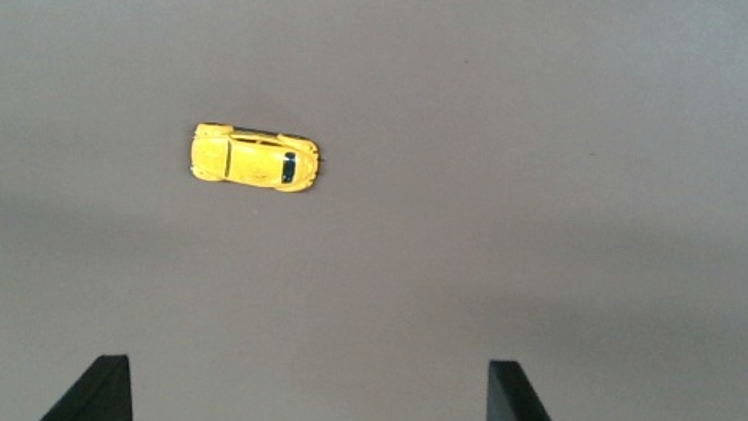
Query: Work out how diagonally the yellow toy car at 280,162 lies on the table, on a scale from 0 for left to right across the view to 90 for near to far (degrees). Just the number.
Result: 8
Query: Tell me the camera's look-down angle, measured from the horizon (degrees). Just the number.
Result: 75
